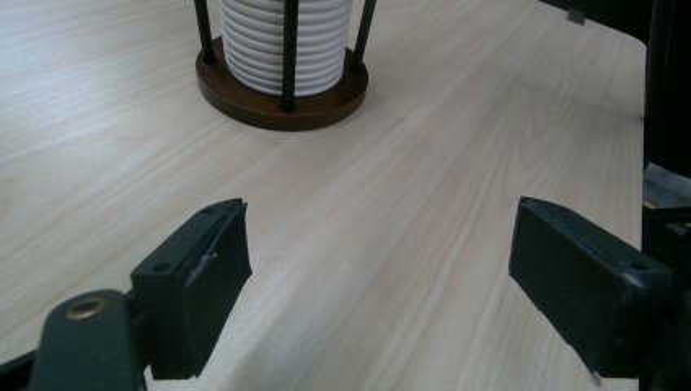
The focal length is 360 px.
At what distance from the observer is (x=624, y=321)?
0.201 feet

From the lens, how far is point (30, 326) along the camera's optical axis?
11.6cm

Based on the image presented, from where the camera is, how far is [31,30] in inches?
8.74

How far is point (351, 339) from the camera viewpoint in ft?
0.433

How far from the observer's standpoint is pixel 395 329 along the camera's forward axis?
137mm

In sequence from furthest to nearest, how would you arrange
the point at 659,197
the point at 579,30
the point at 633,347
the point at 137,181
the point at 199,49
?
the point at 659,197 → the point at 579,30 → the point at 199,49 → the point at 137,181 → the point at 633,347

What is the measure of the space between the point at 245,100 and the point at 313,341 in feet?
0.438

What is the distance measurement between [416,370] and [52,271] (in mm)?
138

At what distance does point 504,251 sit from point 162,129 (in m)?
0.186

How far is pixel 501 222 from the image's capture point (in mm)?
186

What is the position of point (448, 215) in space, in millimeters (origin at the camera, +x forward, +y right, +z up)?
(182, 53, -10)

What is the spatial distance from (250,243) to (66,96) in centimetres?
13.7

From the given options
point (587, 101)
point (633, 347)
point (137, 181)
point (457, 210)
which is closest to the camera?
point (633, 347)

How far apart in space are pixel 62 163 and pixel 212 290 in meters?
0.136

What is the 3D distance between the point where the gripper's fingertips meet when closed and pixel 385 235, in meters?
0.055

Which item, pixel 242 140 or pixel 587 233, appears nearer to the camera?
pixel 587 233

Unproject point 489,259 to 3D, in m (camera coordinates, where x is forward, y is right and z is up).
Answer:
(0.168, 0.069, -0.031)

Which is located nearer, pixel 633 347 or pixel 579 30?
pixel 633 347

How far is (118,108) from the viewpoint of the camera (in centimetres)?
19.0

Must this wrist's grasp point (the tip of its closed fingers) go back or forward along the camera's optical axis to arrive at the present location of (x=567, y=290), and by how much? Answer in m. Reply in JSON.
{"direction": "back", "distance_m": 0.040}

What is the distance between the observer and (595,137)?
262mm

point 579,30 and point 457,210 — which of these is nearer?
point 457,210

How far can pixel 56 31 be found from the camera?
0.740 feet

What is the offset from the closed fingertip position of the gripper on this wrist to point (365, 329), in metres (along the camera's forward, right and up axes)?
(0.022, -0.002, -0.044)

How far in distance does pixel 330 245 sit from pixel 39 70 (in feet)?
0.636

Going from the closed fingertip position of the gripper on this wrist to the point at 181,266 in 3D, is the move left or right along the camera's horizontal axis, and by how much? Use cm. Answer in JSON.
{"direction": "left", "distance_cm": 3.9}

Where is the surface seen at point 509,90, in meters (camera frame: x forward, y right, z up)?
(0.286, 0.132, 0.085)
